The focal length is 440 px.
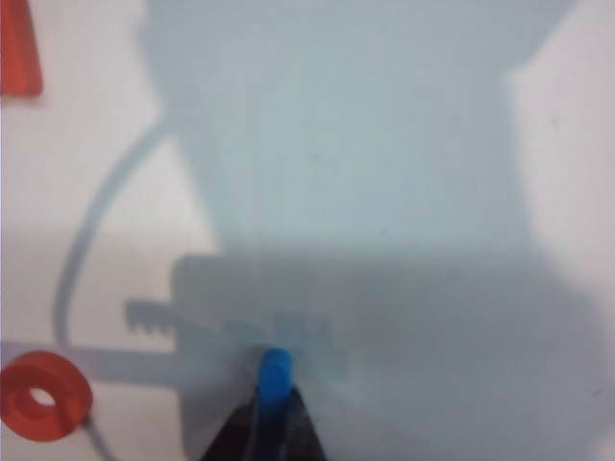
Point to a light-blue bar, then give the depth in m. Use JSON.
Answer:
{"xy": [273, 376], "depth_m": 0.095}

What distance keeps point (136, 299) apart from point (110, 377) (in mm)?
25

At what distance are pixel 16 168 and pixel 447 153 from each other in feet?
0.315

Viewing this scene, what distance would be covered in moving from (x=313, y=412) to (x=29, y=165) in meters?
0.090

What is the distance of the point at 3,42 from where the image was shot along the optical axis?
89mm

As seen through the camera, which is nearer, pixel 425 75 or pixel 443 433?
pixel 425 75

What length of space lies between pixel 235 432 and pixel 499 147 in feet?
0.248

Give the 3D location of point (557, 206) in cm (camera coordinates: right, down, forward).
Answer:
(5.1, -0.5, 9.2)

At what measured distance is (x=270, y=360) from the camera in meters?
0.097

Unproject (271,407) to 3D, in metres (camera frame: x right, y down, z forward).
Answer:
(-0.009, 0.038, 0.093)

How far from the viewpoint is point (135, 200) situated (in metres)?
0.100

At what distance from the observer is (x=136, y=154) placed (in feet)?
0.317

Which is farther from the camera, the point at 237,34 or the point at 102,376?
the point at 102,376

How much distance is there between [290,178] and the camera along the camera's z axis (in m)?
0.095

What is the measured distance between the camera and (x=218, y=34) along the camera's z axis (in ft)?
0.289

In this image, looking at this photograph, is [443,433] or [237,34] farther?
[443,433]

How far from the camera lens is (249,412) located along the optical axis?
8.6 cm

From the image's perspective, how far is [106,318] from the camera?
0.109m
